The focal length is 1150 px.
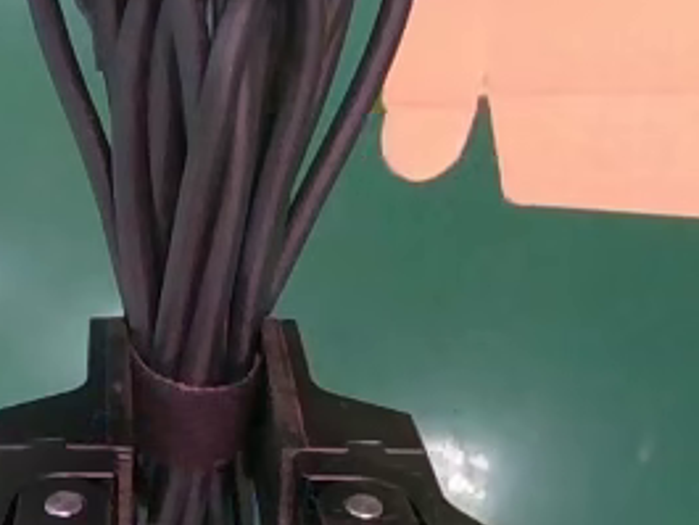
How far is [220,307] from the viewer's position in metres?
0.147

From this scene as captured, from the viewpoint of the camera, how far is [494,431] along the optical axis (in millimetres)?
563

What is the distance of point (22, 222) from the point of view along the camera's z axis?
82.6cm

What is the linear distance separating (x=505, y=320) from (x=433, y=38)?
0.450ft

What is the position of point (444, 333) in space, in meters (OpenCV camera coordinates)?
(0.044, 0.036, 0.582)

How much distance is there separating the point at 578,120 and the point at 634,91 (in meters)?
0.027

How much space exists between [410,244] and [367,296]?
4.1cm

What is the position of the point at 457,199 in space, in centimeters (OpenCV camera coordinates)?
(4.8, -2.9, 56.9)

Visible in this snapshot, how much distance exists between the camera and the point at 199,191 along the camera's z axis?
14.1 cm

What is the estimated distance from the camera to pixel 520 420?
55.3 centimetres

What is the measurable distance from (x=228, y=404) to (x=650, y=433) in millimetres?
391

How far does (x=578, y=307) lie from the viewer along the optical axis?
20.90 inches

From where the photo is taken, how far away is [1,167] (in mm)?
840

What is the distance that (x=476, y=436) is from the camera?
0.569 meters

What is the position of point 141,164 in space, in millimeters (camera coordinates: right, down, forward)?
(-27, -13, 147)

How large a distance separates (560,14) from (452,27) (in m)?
0.055

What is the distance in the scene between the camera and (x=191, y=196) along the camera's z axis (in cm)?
14.1
